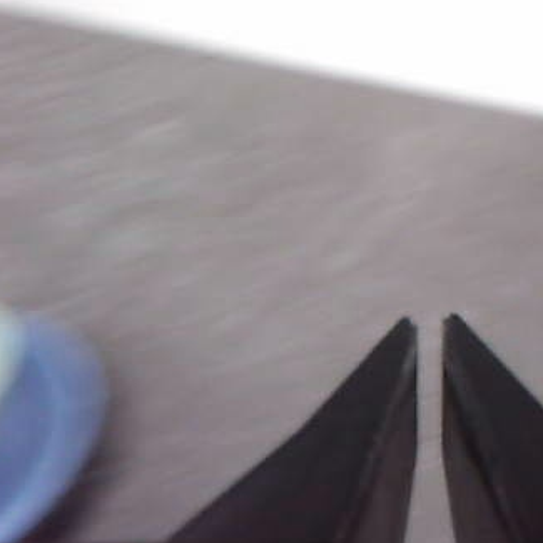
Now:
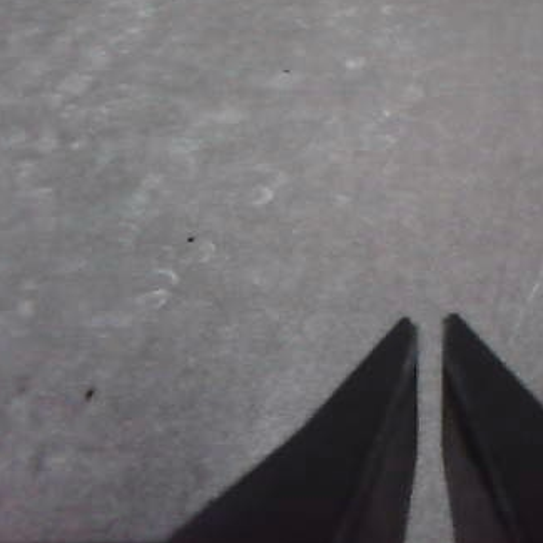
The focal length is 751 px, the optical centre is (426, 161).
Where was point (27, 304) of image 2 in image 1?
hidden
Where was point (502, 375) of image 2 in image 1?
on the gripper
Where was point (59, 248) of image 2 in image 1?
hidden
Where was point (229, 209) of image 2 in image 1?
hidden
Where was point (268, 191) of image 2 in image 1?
hidden
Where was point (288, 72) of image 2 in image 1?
[525, 281]
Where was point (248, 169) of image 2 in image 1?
hidden
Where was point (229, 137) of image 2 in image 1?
hidden
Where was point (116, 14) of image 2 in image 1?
[396, 184]
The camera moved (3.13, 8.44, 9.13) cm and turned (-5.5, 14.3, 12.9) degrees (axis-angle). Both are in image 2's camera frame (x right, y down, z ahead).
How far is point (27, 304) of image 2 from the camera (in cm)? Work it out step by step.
Match in image 1: hidden, so can't triangulate
Depth ≈ 29.1 cm
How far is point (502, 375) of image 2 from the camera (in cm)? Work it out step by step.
Match in image 1: it moves with the camera, so can't triangulate
Depth ≈ 10.0 cm
